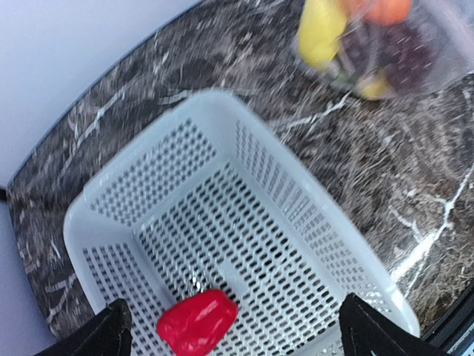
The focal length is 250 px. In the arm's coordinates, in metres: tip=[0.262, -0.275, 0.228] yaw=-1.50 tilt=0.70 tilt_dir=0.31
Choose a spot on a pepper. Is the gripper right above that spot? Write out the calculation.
Pepper: at (198, 321)
Going straight down, the gripper lands at: (271, 266)
Gap right in the picture ≈ -0.075 m
Gap up in the picture ≈ -0.056 m
Picture right, in the arm's axes = (cos(yaw), sin(yaw)) = (cos(-1.50), sin(-1.50)) = (0.071, -0.997)
Picture up, in the arm's axes = (-sin(yaw), cos(yaw)) = (0.997, 0.071)
Move = gap right × picture right + gap up × picture up = -0.075 × (0.071, -0.997) + (-0.056) × (0.997, 0.071) = (-0.061, 0.071) m
New position = tip + move = (0.262, -0.275) + (-0.061, 0.071) = (0.201, -0.204) m
Distance to move = √((-0.061)² + 0.071²) = 0.094 m
Lined up (within 0.02 m)? 0.094 ≥ 0.02, so no
